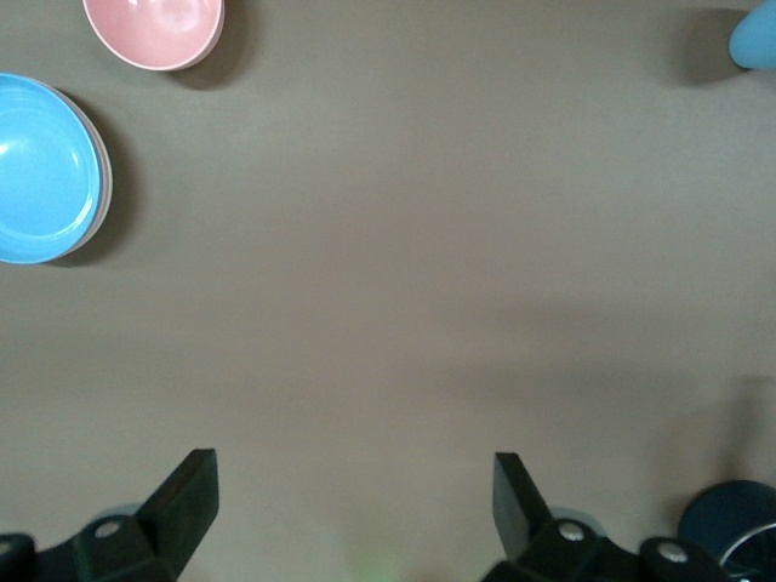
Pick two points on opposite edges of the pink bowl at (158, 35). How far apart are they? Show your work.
Real size ≈ 12.5 cm
Opposite edges: (97, 35), (220, 35)
Size in the image = 220 - 97 = 123 px
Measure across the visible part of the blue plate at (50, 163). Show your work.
Real size ≈ 18.1 cm
Opposite edges: (50, 90), (50, 258)
Size in the image = 258 - 90 = 168 px
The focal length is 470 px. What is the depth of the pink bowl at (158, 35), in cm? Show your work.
Distance = focal length × real size / size in the image = 470 × 12.5 / 123 = 47.8 cm
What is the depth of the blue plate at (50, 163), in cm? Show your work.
Distance = focal length × real size / size in the image = 470 × 18.1 / 168 = 50.6 cm
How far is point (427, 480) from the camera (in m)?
0.625
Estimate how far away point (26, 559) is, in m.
0.099
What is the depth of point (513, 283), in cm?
56.5
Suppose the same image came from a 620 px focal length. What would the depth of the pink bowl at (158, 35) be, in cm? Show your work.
Distance = focal length × real size / size in the image = 620 × 12.5 / 123 = 63.0 cm
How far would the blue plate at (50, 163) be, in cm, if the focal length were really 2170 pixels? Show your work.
Distance = focal length × real size / size in the image = 2170 × 18.1 / 168 = 233.8 cm
